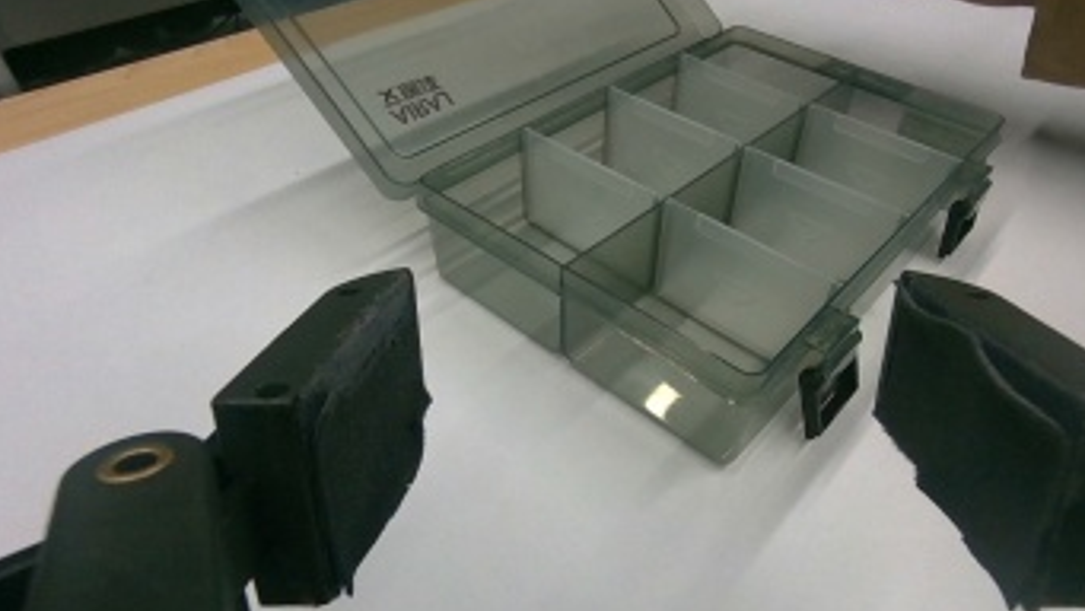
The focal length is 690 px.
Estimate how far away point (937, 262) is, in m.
0.28
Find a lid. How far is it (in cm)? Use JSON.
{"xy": [437, 49], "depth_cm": 25.9}
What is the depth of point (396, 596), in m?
0.17
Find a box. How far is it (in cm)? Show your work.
Pixel: (711, 265)
Edges: (250, 14), (867, 294)
Size in pixels = sqrt((867 - 250)^2 + (294 - 14)^2) = 678 px
Real size: about 22.1 cm
Depth = focal length * real size / size in pixels = 690 * 22.1 / 678 = 22.5 cm
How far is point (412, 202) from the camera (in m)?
0.28
